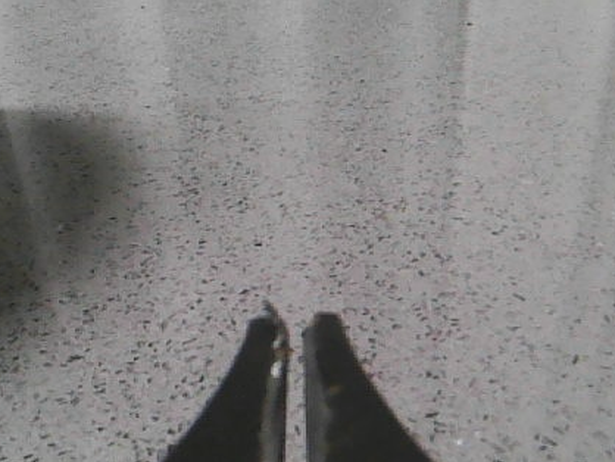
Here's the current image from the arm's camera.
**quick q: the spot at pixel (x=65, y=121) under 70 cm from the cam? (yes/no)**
Yes

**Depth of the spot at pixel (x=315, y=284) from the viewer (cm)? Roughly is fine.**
24

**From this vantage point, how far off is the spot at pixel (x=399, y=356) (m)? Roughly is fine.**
0.21

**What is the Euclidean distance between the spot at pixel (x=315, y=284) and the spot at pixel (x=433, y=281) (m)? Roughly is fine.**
0.04

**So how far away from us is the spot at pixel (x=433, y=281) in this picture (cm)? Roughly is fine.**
24

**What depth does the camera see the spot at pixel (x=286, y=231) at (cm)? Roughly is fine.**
26

